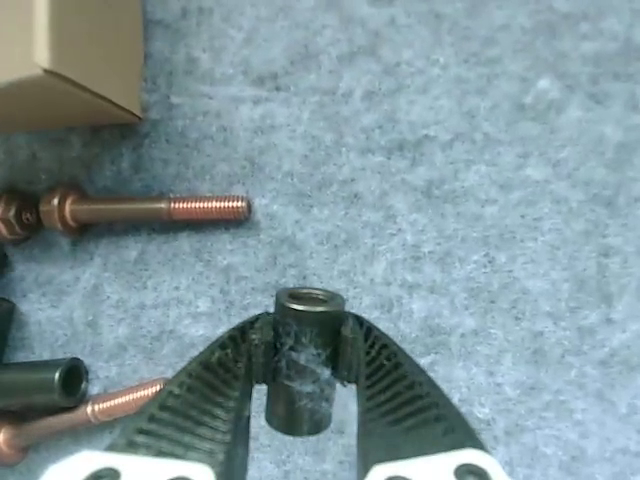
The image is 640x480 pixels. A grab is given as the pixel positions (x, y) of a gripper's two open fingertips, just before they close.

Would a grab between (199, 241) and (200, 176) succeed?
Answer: Yes

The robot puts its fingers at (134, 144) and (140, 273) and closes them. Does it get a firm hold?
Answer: No

